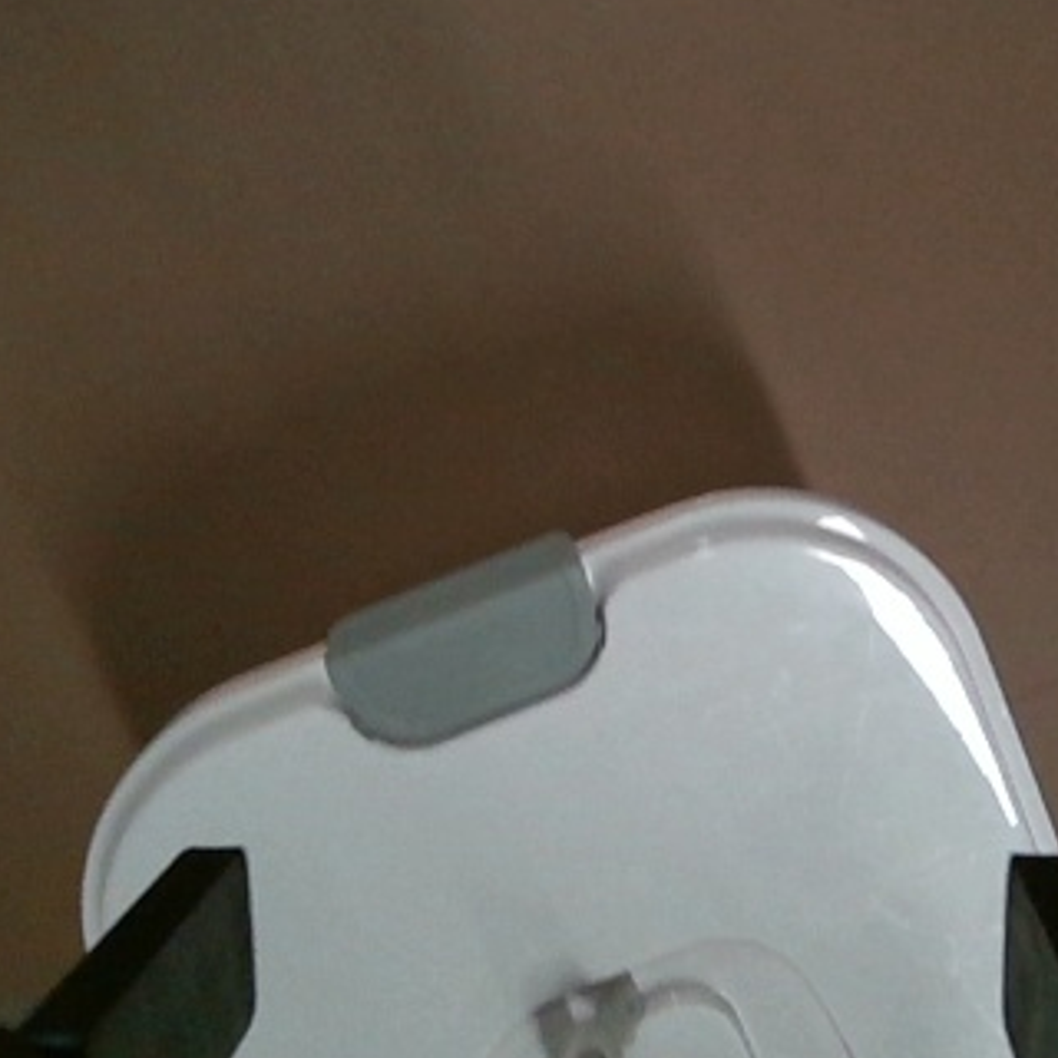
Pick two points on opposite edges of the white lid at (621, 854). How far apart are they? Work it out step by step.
True size ≈ 23.2 cm
Edges: (90, 854), (1010, 854)
Size in the image = 1010 − 90 = 920 px
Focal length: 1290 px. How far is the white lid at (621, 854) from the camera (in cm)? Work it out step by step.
Depth = focal length × true size ÷ size in the image = 1290 × 23.2 ÷ 920 = 32.5 cm
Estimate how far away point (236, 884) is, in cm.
14.6
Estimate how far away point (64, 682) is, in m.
0.457
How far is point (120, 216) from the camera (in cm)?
43.7
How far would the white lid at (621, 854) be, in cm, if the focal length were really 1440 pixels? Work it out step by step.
Depth = focal length × true size ÷ size in the image = 1440 × 23.2 ÷ 920 = 36.3 cm
